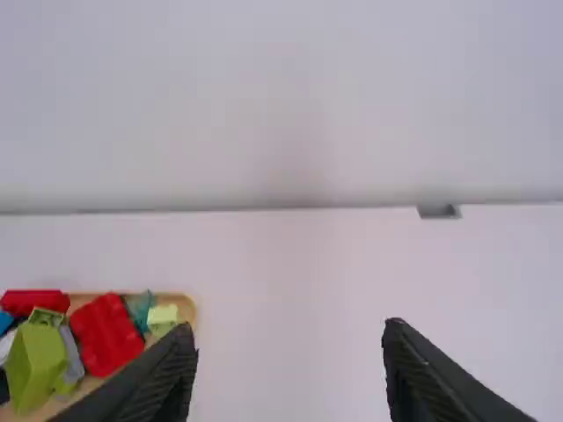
Question: how far point (231, 193) from point (334, 121)
Measure in cm. Digits only.
Answer: 20.2

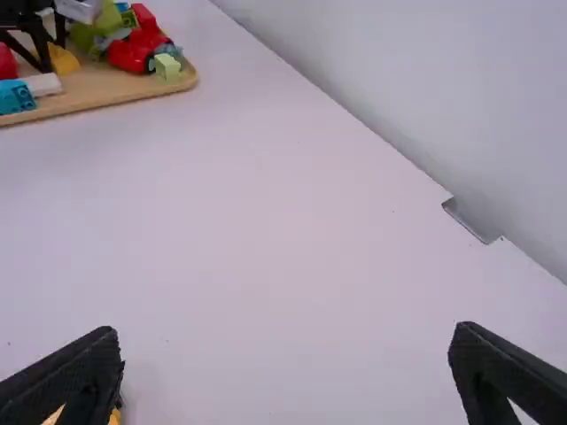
Question: how far point (236, 130) from point (166, 100)
Measure in cm. Digits only.
Answer: 10.9

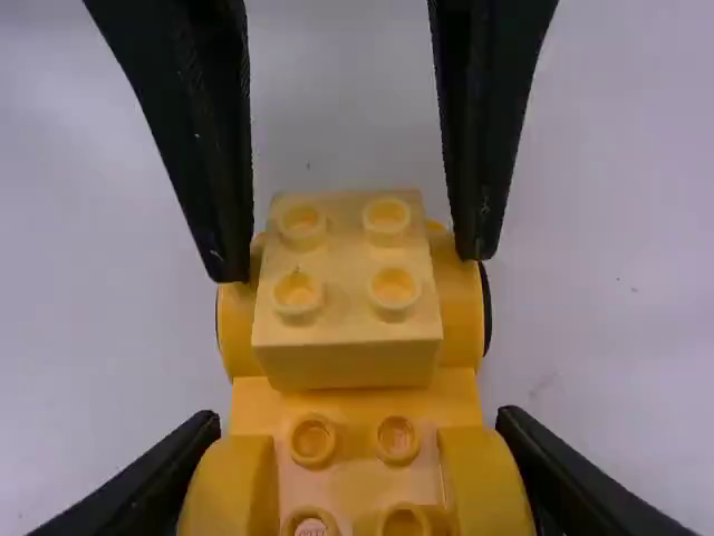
Question: how far point (518, 288) from point (321, 265)
Measure in cm. Digits only.
Answer: 6.8

